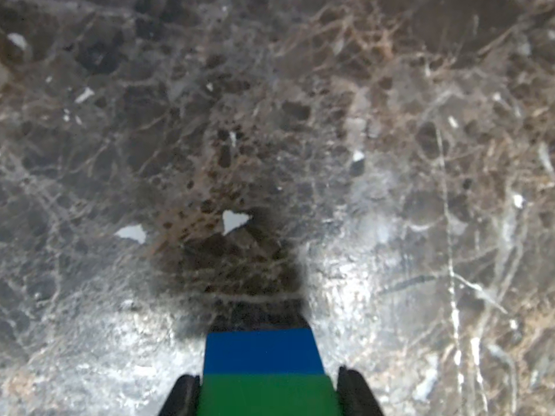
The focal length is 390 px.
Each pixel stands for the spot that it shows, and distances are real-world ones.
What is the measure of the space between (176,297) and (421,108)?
86 mm

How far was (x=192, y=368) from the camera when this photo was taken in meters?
0.123

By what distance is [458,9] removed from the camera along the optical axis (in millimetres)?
103

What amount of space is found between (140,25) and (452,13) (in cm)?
8.2

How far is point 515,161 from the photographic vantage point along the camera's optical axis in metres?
0.116

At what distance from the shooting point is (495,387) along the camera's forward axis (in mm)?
136

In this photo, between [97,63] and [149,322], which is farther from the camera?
[149,322]

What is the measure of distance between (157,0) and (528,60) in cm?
10.1

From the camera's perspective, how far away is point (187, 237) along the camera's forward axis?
0.366 feet

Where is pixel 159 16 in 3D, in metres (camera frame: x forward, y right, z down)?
(0.095, -0.030, -0.046)

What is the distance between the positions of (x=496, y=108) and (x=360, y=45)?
43 millimetres

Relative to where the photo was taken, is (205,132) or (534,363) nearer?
(205,132)

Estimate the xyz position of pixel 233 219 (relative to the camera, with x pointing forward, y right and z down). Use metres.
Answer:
(0.112, -0.013, 0.003)

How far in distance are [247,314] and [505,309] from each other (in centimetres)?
8.0

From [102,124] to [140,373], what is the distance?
70mm

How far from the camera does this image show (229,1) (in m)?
0.096

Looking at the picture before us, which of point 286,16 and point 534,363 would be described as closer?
point 286,16

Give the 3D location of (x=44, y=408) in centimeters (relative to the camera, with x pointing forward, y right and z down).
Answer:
(12.1, -7.0, 5.6)

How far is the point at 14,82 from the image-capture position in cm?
9.5

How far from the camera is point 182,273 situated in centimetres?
11.4

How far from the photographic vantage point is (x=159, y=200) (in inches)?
4.24
